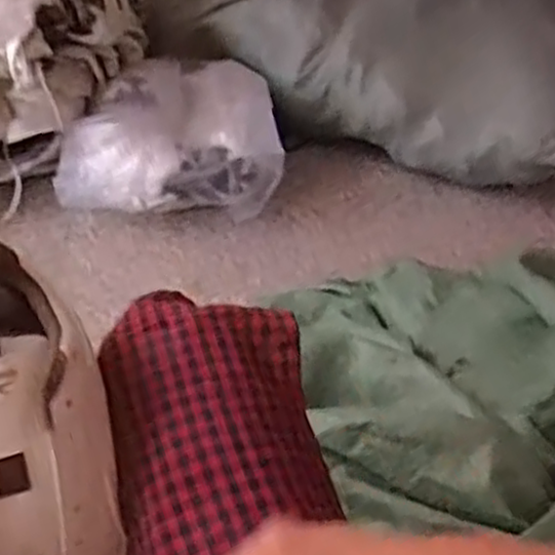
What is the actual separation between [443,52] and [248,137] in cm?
43.5

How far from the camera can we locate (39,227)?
3.999ft

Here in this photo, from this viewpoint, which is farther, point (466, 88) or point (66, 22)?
point (466, 88)

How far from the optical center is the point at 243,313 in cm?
45.0

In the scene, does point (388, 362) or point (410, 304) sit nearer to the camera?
point (388, 362)

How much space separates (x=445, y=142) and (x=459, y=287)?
0.453m

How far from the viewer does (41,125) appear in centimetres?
118.7

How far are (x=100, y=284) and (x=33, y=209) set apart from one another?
0.228 meters

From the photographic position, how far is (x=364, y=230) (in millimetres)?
1313

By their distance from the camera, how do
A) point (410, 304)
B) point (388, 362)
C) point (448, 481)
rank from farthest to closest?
1. point (410, 304)
2. point (388, 362)
3. point (448, 481)

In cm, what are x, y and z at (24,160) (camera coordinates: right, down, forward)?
(-41.8, -19.3, 125.2)

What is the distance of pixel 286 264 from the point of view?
3.974 feet

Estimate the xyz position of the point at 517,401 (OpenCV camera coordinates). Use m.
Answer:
(0.239, 0.124, 0.752)

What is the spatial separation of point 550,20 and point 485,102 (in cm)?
17.1

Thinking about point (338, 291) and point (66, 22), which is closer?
point (338, 291)

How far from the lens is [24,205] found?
125.3 centimetres

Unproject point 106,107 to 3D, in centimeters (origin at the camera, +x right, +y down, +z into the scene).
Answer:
(-28.1, -27.9, 124.3)

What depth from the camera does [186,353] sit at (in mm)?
421

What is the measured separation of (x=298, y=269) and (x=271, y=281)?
0.062 meters

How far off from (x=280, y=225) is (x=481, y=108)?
0.414 m

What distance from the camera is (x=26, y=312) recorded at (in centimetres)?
39.7

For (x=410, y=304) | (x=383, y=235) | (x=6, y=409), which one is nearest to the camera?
(x=6, y=409)

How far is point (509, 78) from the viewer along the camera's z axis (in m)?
1.294
